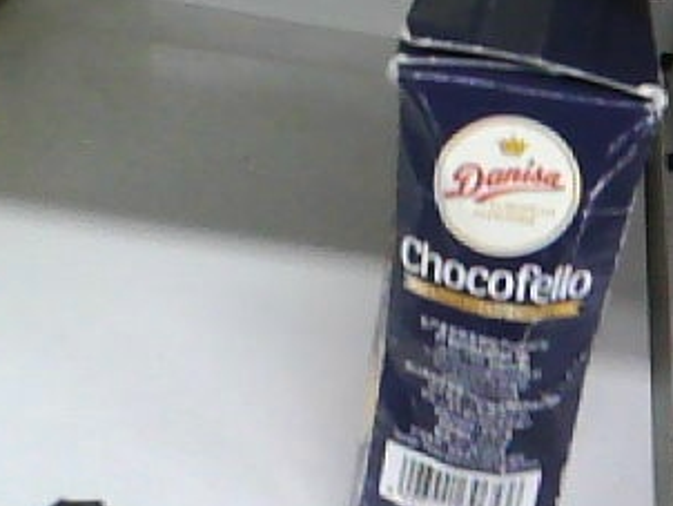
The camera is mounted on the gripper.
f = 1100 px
how far apart the surface at (373, 183) and the shelf divider at (662, 471)
Give it in m. Leave out the unit.
=> 0.153
Could you tell me how far apart the surface at (181, 335) and the surface at (317, 23) really are, in m? Leave out the unit.
=> 0.225
Camera distance of the shelf divider at (662, 471), in m? Leave out the unit.
=> 0.271
What's the 3D distance the surface at (270, 253) to the surface at (114, 56), in m? Leave out the unit.
=> 0.149
Going by depth from the camera, is the surface at (433, 277) the nearer one relative to the surface at (373, 183)?
=> yes
whats closer to the camera the surface at (181, 335) or the surface at (114, 56)
=> surface at (181, 335)
For the log: distance between the surface at (7, 85) and the surface at (433, 277), in m? Leave out the unit.
=> 0.279
